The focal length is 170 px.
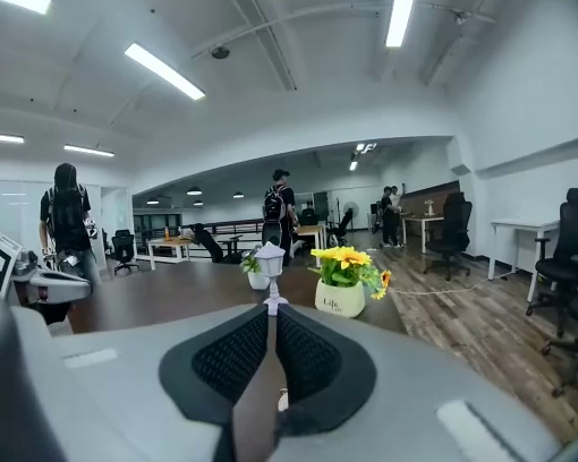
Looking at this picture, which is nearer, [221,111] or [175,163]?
[221,111]

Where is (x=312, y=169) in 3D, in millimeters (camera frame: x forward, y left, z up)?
(5121, -745, 1922)

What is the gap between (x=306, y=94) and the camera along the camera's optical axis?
2.525 m

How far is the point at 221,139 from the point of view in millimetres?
3026

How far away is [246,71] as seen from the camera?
2.082m

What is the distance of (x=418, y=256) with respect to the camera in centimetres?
297.1

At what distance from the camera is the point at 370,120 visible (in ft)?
7.699

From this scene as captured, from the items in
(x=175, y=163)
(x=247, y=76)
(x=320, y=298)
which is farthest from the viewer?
(x=175, y=163)

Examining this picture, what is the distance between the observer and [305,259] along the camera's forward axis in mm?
3600

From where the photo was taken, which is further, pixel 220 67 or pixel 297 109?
pixel 297 109

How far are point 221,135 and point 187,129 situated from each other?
1034 mm

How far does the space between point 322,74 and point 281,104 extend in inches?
35.84

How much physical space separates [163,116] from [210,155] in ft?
4.704

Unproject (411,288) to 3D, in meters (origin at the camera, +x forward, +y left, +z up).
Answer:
(1.888, -1.556, -0.732)

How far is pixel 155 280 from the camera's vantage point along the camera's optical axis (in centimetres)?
69.2

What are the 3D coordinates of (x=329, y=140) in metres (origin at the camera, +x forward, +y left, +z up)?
(2.576, -0.683, 1.472)

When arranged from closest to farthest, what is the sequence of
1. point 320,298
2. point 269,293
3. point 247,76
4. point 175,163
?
point 320,298 → point 269,293 → point 247,76 → point 175,163

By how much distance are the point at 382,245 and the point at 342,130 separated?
2.943 meters

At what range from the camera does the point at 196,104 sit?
8.594ft

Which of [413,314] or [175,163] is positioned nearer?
[413,314]

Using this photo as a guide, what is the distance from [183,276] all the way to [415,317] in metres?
1.923

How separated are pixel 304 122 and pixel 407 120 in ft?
5.672

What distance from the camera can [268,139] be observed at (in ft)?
9.302
